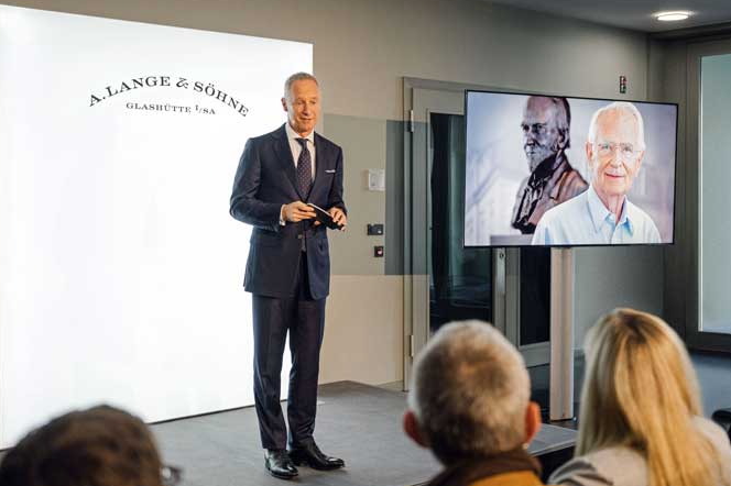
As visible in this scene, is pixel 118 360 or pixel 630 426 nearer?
pixel 630 426

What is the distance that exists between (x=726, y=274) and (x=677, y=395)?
268 inches

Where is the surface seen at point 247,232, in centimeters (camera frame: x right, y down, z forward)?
(-63, -6, 493)

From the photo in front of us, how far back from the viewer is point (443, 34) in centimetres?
647

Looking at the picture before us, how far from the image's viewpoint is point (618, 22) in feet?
25.0

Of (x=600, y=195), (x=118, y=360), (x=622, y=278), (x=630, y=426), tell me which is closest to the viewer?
(x=630, y=426)

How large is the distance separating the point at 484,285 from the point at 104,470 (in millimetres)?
6126

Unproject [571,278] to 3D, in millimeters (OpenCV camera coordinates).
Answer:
(1203, 209, 5414)

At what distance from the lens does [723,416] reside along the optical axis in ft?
16.7

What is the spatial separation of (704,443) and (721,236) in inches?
266

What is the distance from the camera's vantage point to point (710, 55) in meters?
7.96

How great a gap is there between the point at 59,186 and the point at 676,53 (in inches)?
234

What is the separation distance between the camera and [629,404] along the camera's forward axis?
1605mm

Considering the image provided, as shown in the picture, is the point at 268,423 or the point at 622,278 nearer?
the point at 268,423

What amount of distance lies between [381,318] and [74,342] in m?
2.35

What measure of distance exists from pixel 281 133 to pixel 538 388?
3282 mm

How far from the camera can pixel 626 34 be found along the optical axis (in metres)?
7.99

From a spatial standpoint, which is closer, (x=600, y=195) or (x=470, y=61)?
(x=600, y=195)

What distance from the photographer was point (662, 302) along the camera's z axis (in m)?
8.33

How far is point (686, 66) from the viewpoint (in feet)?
26.7

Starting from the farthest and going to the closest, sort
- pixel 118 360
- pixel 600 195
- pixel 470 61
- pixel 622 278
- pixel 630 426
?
pixel 622 278, pixel 470 61, pixel 600 195, pixel 118 360, pixel 630 426

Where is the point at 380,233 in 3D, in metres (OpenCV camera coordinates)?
(0.10, -0.06, 6.08)

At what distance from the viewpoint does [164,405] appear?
460cm
